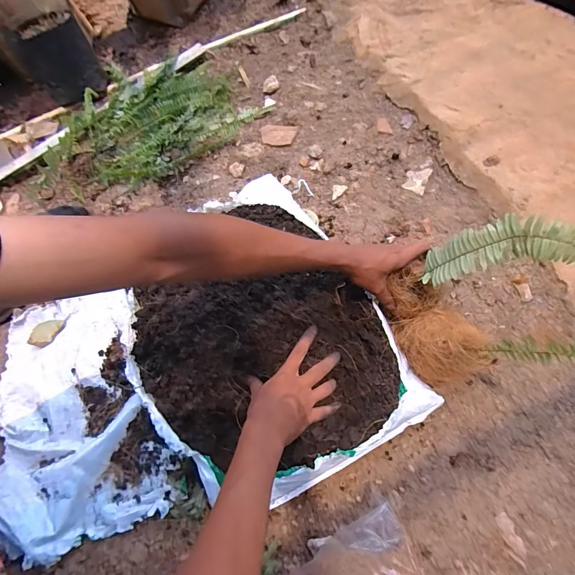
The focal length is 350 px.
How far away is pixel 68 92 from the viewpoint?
0.87 metres

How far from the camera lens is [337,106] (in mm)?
788

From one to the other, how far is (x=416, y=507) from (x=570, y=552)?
20.1 centimetres

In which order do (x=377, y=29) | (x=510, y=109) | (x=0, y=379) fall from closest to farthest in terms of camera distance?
(x=0, y=379) → (x=510, y=109) → (x=377, y=29)

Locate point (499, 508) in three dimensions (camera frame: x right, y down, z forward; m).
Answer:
(0.299, 0.307, 0.514)

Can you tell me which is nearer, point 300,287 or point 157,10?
point 300,287

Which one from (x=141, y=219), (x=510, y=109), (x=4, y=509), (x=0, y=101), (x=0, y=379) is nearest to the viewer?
(x=141, y=219)

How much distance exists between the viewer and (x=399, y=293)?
528mm

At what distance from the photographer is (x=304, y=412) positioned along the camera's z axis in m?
0.48

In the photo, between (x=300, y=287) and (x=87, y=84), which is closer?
(x=300, y=287)

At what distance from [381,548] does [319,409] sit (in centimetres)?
16.9

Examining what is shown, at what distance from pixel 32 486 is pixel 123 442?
127mm

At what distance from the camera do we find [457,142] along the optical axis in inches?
26.54

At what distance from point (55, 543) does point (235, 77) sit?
3.178 feet

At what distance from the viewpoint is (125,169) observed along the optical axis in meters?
0.76

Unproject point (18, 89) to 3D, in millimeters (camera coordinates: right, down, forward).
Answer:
(-736, -548, 950)

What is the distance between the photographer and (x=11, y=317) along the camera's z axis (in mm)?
637

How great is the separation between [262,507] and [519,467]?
16.05 inches

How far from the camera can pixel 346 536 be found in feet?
1.55

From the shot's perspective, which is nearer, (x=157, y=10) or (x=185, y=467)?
(x=185, y=467)

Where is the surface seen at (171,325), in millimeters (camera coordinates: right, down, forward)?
(-177, 56, 548)

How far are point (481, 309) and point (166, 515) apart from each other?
571 millimetres

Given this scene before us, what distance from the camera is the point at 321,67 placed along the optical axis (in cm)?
85.6
